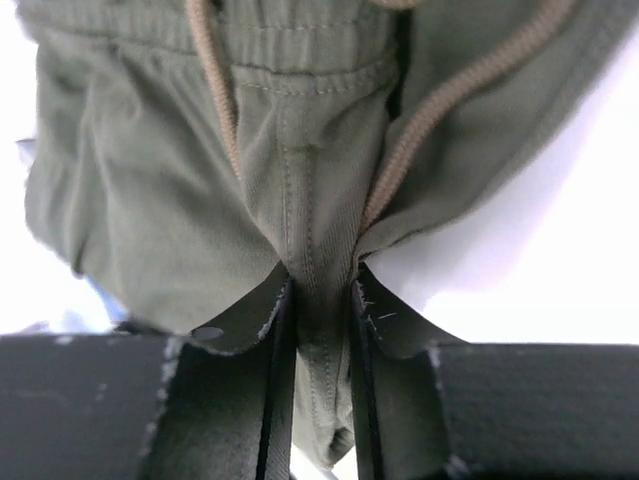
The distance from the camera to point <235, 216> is 163 millimeters.
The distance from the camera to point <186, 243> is 174 millimeters.
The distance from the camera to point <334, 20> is 106 millimeters.
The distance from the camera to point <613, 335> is 118 millimeters.
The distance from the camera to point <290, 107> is 115 millimeters.
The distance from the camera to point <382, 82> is 116 millimeters.
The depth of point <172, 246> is 179 millimeters.
